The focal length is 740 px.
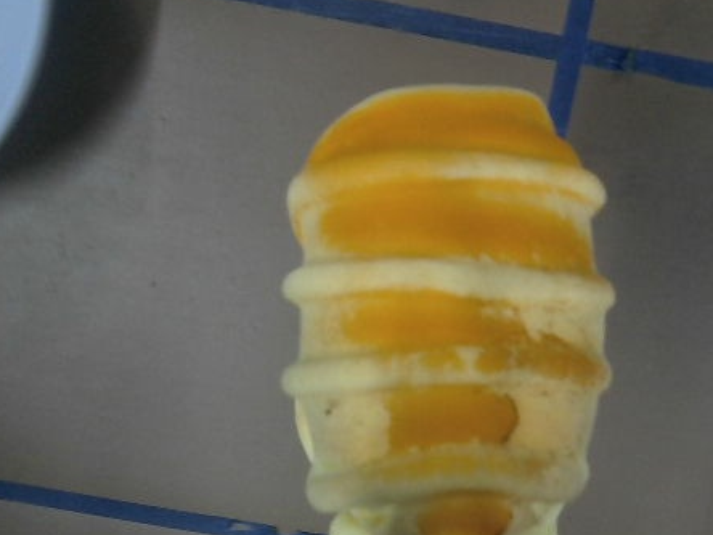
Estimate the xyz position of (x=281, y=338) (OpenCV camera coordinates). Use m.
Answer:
(-0.033, 0.032, 0.333)

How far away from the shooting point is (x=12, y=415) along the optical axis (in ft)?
1.144

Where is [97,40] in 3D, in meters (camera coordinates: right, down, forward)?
(-0.105, -0.092, 0.315)

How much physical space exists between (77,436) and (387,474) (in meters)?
0.254

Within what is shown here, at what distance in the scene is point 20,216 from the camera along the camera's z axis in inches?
13.01

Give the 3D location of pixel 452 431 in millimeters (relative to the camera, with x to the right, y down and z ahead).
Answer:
(18, 31, 137)

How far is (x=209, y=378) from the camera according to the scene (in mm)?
339

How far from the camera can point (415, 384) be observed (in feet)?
0.456

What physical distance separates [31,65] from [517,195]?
23.9 centimetres

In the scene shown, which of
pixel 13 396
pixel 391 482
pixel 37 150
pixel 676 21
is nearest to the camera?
pixel 391 482

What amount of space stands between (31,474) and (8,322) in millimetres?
74

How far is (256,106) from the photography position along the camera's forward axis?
12.41 inches

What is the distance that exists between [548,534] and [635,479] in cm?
21.2

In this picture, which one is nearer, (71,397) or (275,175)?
(275,175)

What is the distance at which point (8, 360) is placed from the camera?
344mm

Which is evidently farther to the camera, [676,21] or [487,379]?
[676,21]

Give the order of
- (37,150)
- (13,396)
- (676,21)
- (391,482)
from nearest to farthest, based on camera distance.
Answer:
1. (391,482)
2. (676,21)
3. (37,150)
4. (13,396)

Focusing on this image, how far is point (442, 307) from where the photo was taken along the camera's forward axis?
0.459ft

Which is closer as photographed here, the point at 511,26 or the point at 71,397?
the point at 511,26

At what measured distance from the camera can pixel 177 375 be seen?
0.340 m

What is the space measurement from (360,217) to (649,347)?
0.222 m

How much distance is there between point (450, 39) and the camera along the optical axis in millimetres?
305

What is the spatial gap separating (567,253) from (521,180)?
1.7 cm
